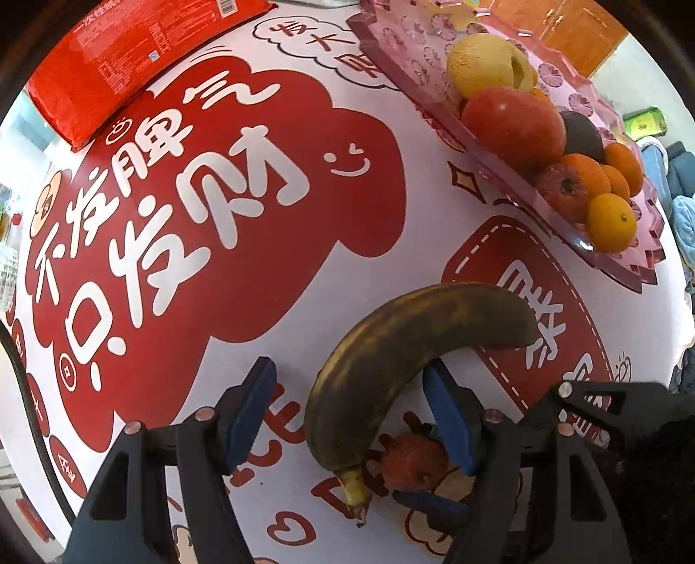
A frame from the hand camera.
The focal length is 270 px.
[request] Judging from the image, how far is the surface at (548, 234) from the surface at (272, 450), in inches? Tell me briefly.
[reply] The surface at (548, 234) and the surface at (272, 450) sit about 8.8 inches from each other.
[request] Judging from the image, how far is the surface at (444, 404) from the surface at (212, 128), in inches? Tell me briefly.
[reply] The surface at (444, 404) and the surface at (212, 128) sit about 8.3 inches from each other.
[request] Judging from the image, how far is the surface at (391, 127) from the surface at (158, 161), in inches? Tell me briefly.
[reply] The surface at (391, 127) and the surface at (158, 161) sit about 6.5 inches from each other.
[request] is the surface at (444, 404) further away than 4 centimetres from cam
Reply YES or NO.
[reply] YES
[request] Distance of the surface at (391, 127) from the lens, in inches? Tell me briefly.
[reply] The camera is separated from the surface at (391, 127) by 6.0 inches.
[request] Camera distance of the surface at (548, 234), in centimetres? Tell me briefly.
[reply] The surface at (548, 234) sits 14.8 centimetres from the camera.
